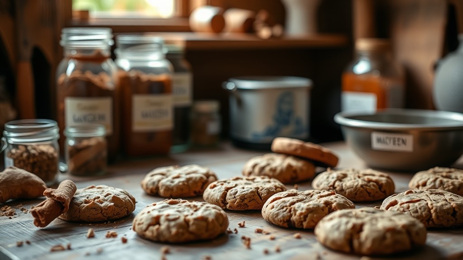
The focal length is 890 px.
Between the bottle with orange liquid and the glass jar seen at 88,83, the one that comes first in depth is the glass jar.
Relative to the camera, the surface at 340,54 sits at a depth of 142 cm.
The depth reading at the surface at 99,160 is 106 cm.
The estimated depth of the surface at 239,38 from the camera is 128 cm.
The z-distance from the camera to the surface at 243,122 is 123 cm.
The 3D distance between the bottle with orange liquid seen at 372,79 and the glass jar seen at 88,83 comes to 42 cm.
